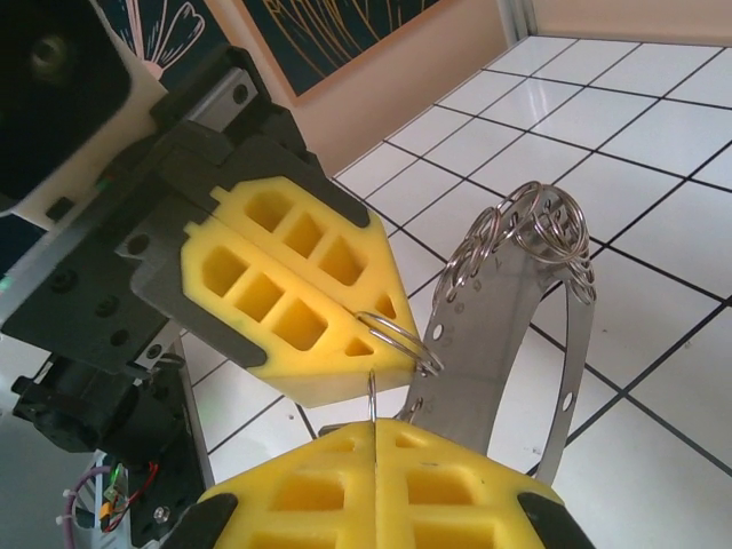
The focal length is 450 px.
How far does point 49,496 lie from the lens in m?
0.49

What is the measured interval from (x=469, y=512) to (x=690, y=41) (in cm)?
68.0

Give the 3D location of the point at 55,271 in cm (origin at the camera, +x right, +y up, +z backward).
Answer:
(-7.5, 0.2, -10.8)

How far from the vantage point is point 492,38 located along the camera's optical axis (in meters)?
0.77

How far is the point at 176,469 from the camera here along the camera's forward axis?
41.6 cm

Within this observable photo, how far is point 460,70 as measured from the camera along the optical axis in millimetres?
765

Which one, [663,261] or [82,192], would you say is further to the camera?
[663,261]

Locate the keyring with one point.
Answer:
[429, 361]

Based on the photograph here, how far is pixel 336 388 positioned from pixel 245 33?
625 millimetres

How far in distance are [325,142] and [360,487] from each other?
2.281 ft

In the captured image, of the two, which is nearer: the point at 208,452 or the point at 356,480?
the point at 356,480

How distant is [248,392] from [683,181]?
454 millimetres

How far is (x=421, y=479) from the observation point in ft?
0.23

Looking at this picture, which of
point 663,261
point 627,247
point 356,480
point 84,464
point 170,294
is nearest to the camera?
point 356,480

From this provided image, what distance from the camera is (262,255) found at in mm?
109

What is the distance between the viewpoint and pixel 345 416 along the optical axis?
1.270 feet

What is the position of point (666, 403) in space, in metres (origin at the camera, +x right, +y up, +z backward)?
(0.193, -0.080, -0.288)

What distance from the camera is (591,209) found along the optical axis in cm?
42.3
